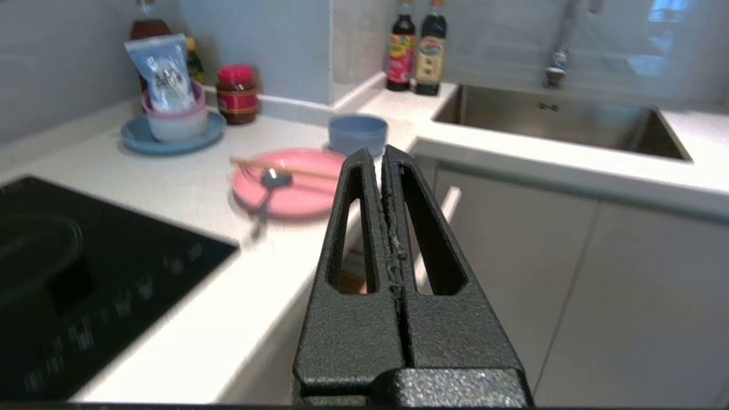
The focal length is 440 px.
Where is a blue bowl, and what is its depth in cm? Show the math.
Pixel: (357, 130)
Edge pixels: (329, 134), (386, 136)
Size in the image = √((386 - 329)² + (136 - 134)²) = 57 px
Real size ≈ 10.3 cm
Depth = focal length · real size / size in the image = 440 · 10.3 / 57 = 79.5 cm
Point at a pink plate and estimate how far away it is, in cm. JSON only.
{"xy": [300, 201], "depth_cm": 65.0}
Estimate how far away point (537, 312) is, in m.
0.988
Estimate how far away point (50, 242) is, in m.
0.548
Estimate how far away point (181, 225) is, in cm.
58.4
